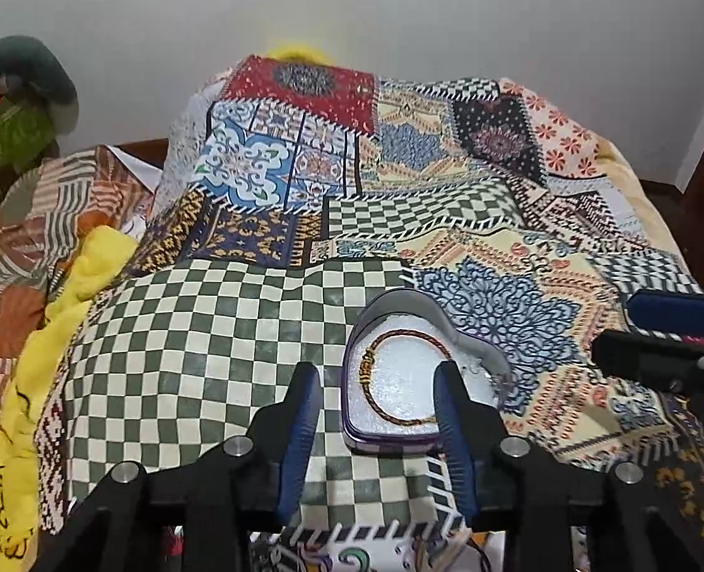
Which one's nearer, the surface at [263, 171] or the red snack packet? Red snack packet not found.
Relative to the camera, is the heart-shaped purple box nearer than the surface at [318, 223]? Yes.
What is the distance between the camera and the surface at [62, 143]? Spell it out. One hundred twenty-three centimetres.
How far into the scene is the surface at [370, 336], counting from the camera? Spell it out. Twenty-three centimetres.
